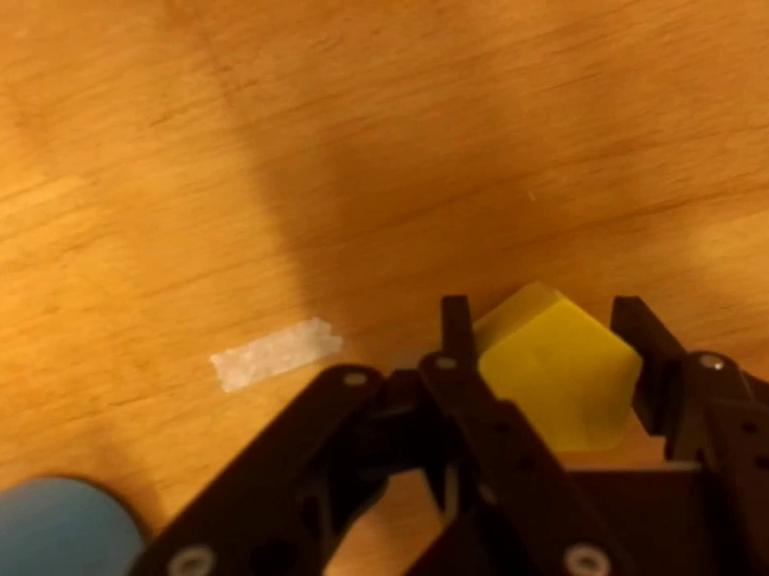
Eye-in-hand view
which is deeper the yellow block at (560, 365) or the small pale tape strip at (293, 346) The small pale tape strip
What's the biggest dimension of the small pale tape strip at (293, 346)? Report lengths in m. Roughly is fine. ~0.04 metres
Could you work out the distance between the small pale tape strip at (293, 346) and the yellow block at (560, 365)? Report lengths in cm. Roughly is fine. ~9 centimetres
